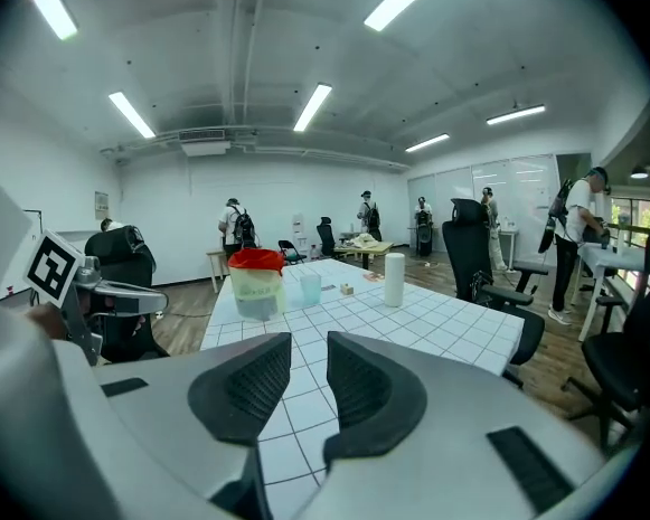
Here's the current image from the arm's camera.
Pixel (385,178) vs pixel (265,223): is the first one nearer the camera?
no
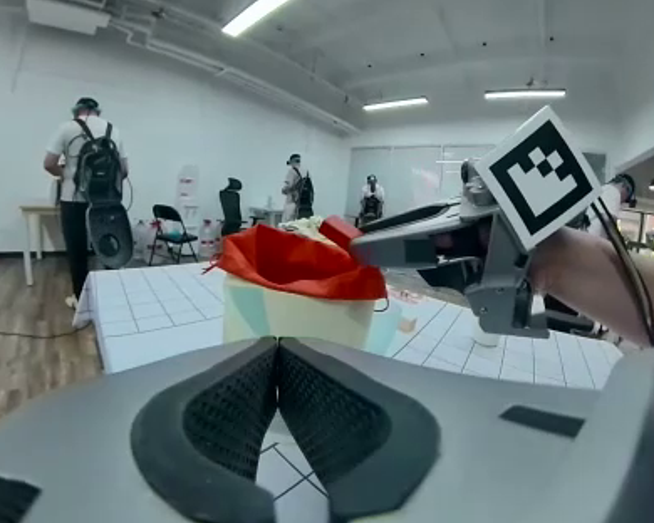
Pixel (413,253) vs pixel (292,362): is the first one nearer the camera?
no
